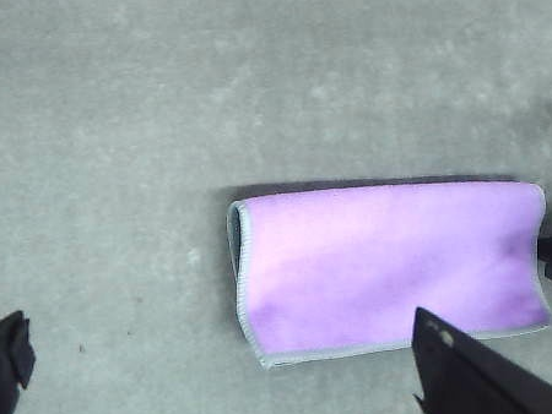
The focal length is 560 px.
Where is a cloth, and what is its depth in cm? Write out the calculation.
Position in the image: (383, 268)
Endpoints: (383, 186), (401, 347)
Size in the image = √((401 - 383)² + (347 - 186)²) = 162 px
Actual size ≈ 11.6 cm
Distance = focal length × actual size / size in the image = 560 × 11.6 / 162 = 40.1 cm
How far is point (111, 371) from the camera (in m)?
0.334
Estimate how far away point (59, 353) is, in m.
0.325
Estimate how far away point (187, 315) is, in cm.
35.2
